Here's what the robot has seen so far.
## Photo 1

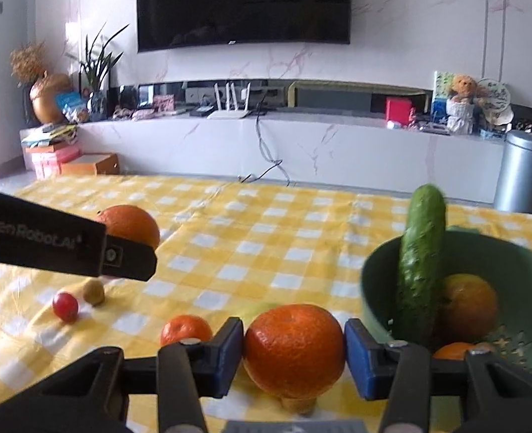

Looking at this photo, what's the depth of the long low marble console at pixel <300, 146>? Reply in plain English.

From the look of it, the long low marble console at pixel <300, 146> is 1774 millimetres from the camera.

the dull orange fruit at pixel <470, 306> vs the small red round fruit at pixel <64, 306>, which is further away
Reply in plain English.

Looking at the dull orange fruit at pixel <470, 306> and the small red round fruit at pixel <64, 306>, the one further back is the small red round fruit.

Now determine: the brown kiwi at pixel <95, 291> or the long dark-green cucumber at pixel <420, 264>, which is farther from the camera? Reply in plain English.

Comparing the brown kiwi at pixel <95, 291> with the long dark-green cucumber at pixel <420, 264>, the object at greater depth is the brown kiwi.

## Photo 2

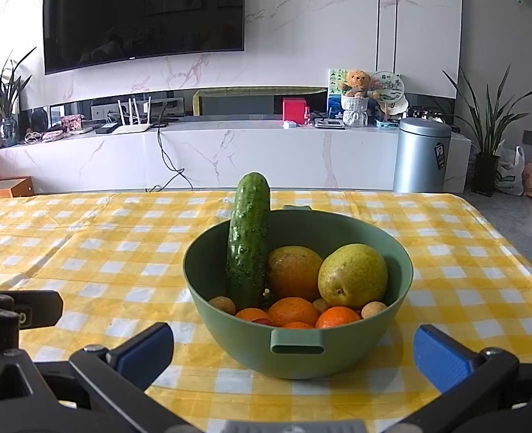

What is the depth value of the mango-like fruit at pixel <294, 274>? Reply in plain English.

The mango-like fruit at pixel <294, 274> appears at a camera distance of 345 millimetres.

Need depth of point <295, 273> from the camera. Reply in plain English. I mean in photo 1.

The distance between the lens and point <295, 273> is 403 millimetres.

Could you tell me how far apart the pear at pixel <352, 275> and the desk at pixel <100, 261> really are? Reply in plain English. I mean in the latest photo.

Straight-line distance, the pear at pixel <352, 275> to the desk at pixel <100, 261>: 336 millimetres.

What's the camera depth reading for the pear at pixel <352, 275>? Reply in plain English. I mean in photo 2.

From the lens, the pear at pixel <352, 275> is about 303 millimetres away.

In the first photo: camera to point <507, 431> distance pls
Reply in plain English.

From the lens, point <507, 431> is about 46 millimetres away.

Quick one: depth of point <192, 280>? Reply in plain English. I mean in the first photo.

Point <192, 280> is at a depth of 395 millimetres.

